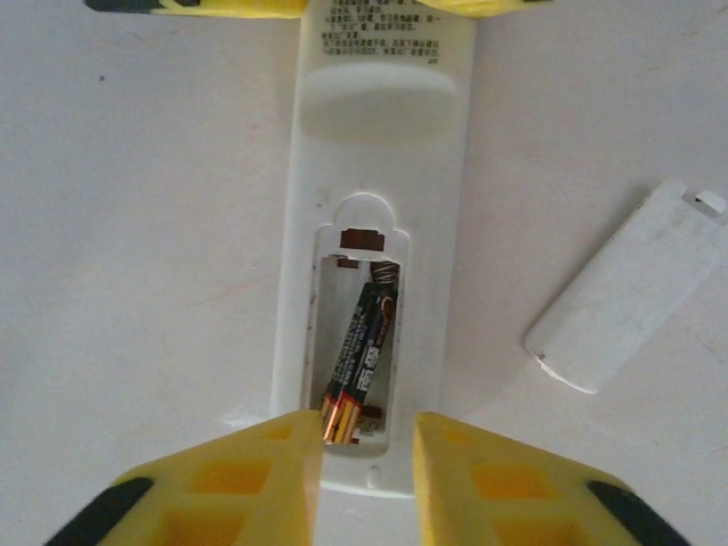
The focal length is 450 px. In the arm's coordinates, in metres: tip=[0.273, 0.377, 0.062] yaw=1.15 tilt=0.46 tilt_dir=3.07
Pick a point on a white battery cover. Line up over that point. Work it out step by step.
White battery cover: pixel (626, 300)
Spot straight below the gripper: (383, 394)
Error right in the image ≈ 0.066 m
Error up in the image ≈ 0.025 m
Image right, in the arm's axes = (cos(yaw), sin(yaw)) = (cos(1.15), sin(1.15)) = (0.408, 0.913)
Image up, in the arm's axes = (-sin(yaw), cos(yaw)) = (-0.913, 0.408)
Move = error right · image right + error up · image up = 0.066 · (0.408, 0.913) + 0.025 · (-0.913, 0.408) = (0.004, 0.070) m
Goal = tip + move = (0.273, 0.377) + (0.004, 0.070) = (0.277, 0.447) m
Length of the move = √(0.004² + 0.070²) = 0.070 m
Lined up before moving (within 0.02 m)? 0.070 ≥ 0.02, so no
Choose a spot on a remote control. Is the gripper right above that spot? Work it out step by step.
Remote control: pixel (375, 171)
Spot straight below the gripper: (383, 394)
Error right in the image ≈ -0.002 m
Error up in the image ≈ 0.059 m
Image right, in the arm's axes = (cos(yaw), sin(yaw)) = (cos(1.15), sin(1.15)) = (0.408, 0.913)
Image up, in the arm's axes = (-sin(yaw), cos(yaw)) = (-0.913, 0.408)
Move = error right · image right + error up · image up = -0.002 · (0.408, 0.913) + 0.059 · (-0.913, 0.408) = (-0.055, 0.022) m
Goal = tip + move = (0.273, 0.377) + (-0.055, 0.022) = (0.218, 0.399) m
Length of the move = √((-0.055)² + 0.022²) = 0.059 m
Lined up (within 0.02 m)? 0.059 ≥ 0.02, so no
